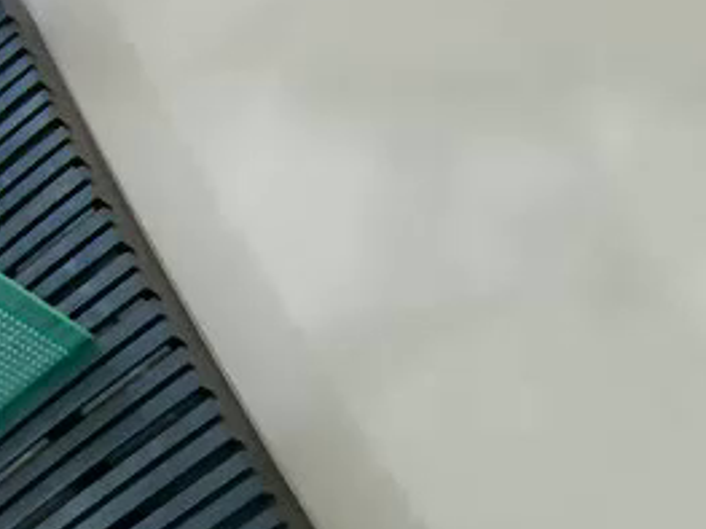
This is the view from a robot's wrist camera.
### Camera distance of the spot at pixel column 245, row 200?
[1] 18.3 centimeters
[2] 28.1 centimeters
2

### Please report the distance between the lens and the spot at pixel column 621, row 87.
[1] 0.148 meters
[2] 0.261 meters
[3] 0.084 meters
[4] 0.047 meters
2

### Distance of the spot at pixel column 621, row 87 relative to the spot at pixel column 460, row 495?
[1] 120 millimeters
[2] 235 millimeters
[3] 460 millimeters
1

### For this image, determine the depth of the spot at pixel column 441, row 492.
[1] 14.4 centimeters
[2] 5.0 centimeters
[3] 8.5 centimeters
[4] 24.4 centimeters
4

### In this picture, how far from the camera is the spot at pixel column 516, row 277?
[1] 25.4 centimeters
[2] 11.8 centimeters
1

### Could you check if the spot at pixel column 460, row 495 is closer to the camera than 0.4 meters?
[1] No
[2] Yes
2

